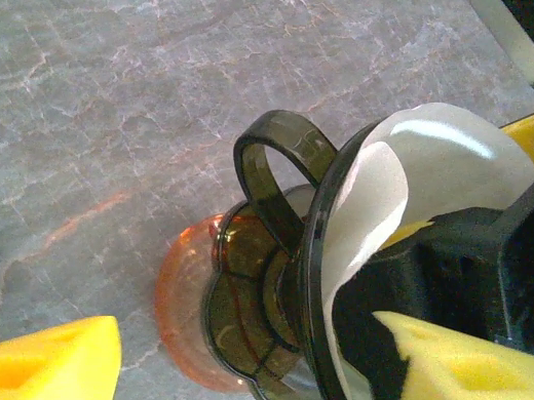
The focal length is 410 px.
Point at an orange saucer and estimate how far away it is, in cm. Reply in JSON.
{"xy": [175, 319], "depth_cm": 23.3}
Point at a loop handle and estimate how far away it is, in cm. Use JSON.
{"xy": [288, 144], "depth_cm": 11.3}
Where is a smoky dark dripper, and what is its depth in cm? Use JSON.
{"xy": [267, 292], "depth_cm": 16.9}
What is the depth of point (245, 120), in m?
0.293
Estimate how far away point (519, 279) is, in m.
0.092
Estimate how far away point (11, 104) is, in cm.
22.9
